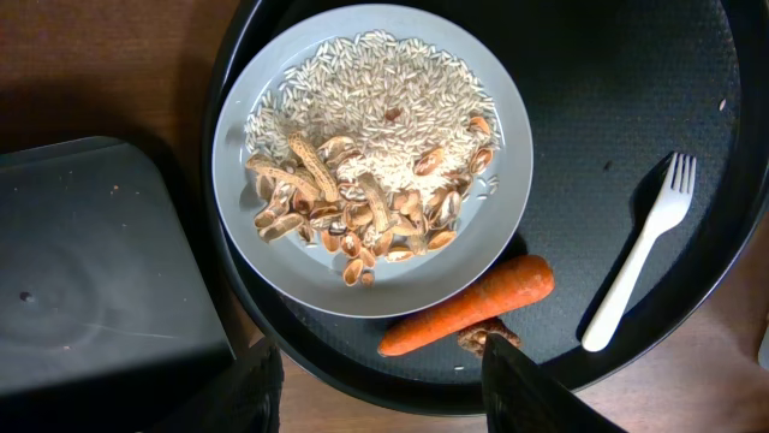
What left-right shift would put the TCP in line with the plate near (300,270) (cm)? 5.5 to the left
can u tell if the fork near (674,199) is left or right of gripper right
Project the fingertip-to-plate near (300,270) vector onto the approach axis: how long is it (cm)? Digits only. 14.5
